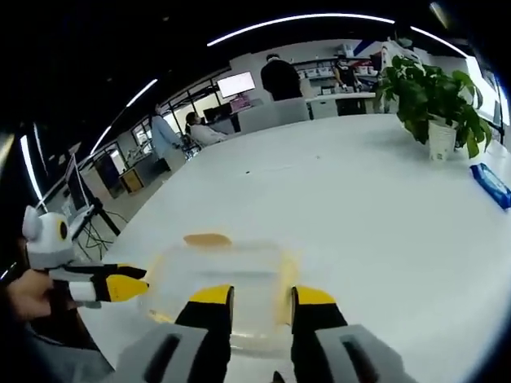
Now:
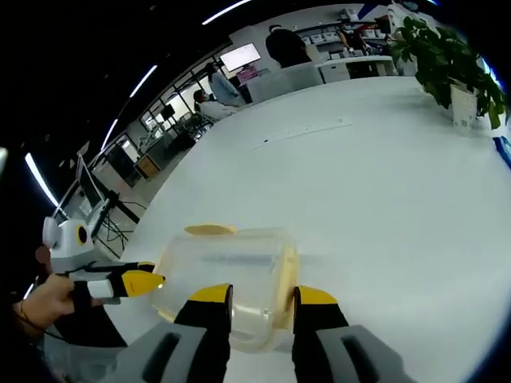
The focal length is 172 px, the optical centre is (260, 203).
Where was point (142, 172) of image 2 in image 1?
[126, 185]
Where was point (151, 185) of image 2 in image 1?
[135, 200]
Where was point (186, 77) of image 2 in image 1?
[182, 97]
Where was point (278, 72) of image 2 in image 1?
[269, 104]
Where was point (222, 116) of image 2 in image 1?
[211, 142]
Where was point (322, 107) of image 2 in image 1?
[306, 143]
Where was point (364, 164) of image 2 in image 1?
[338, 198]
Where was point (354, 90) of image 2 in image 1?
[340, 126]
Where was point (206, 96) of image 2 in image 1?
[198, 119]
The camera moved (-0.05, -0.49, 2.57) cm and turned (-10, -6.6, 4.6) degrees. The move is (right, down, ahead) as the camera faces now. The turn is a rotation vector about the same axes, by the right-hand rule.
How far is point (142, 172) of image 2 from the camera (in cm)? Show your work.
In image 1: (126, 185)
Lens distortion: too large to triangulate
Depth by eye ≈ 409.7 cm
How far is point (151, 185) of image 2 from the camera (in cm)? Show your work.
In image 1: (135, 200)
Lens distortion: too large to triangulate
Depth by eye ≈ 350.6 cm
